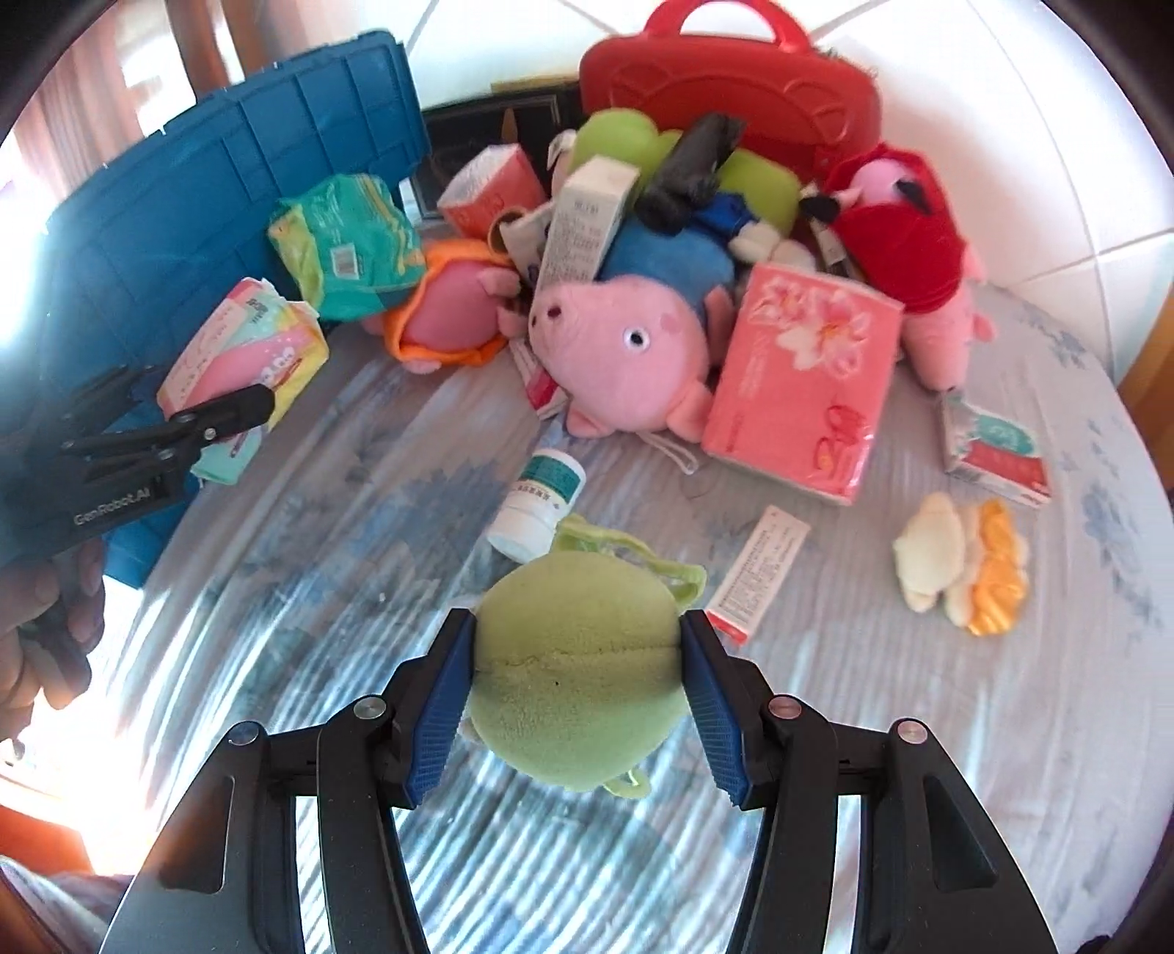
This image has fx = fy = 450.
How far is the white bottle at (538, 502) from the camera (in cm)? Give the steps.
Actual size ≈ 6.4 cm
Edges: (509, 557), (565, 453)
Size in the image = √((565 − 509)² + (557 − 453)²) = 118 px
Distance from the camera = focal length × actual size ÷ size in the image = 450 × 6.4 ÷ 118 = 24.4 cm
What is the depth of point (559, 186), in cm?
30.3
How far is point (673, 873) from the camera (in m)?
0.15
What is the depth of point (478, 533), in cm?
26.3
